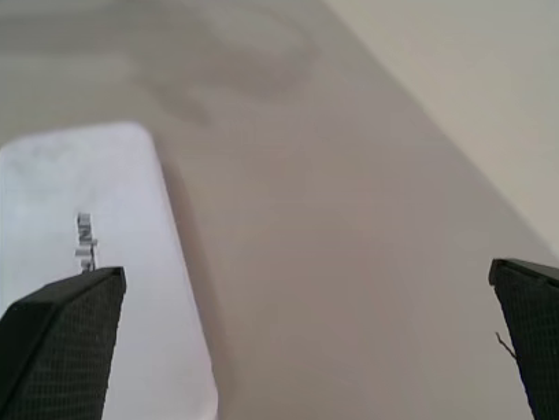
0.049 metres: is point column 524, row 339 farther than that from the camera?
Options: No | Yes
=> Yes
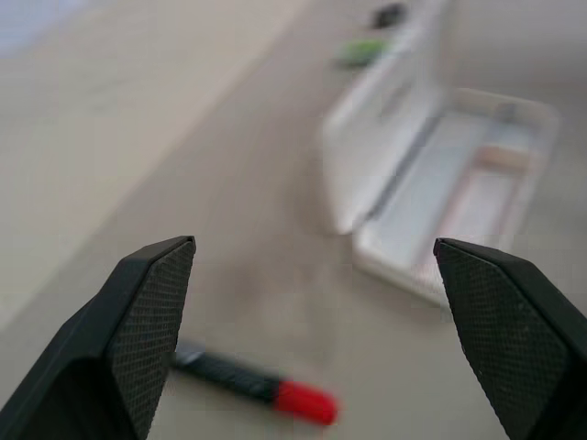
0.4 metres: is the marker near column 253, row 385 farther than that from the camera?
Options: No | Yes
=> No
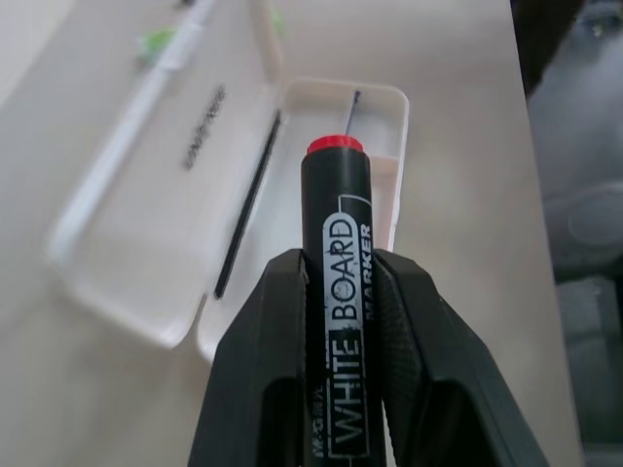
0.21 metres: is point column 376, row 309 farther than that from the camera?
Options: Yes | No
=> No
